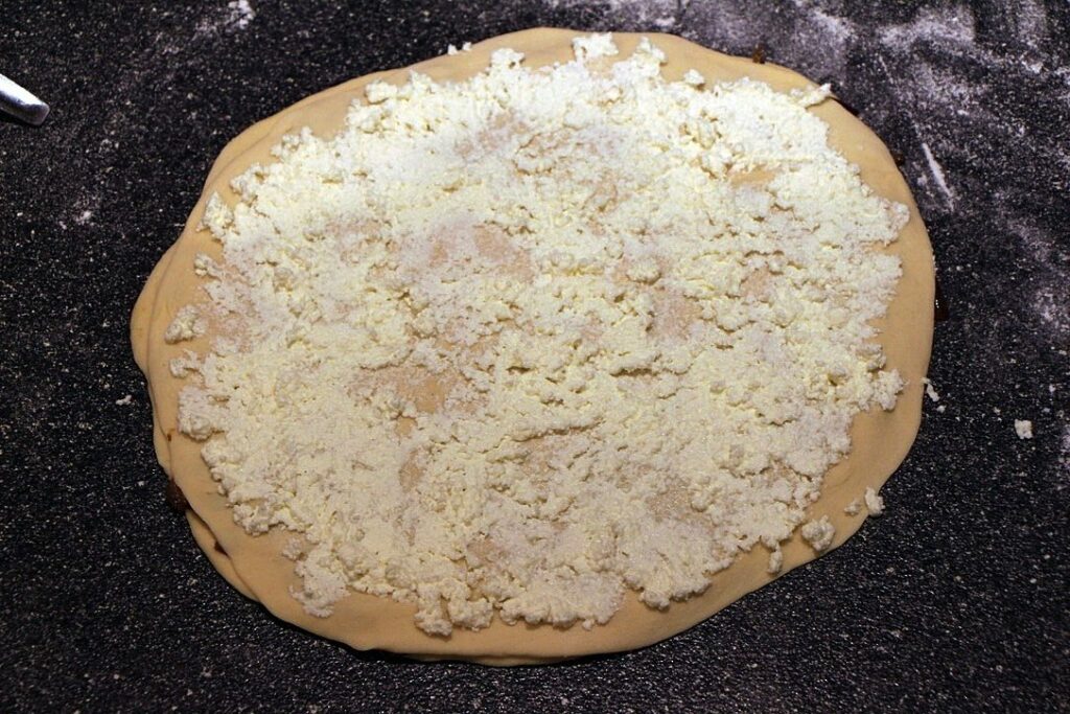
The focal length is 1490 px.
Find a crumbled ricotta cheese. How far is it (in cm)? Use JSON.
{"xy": [539, 336], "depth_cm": 57.2}
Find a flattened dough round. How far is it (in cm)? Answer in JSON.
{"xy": [530, 639], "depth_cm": 54.4}
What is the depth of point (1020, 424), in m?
0.588
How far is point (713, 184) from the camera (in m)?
0.597
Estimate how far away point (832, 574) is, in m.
0.569
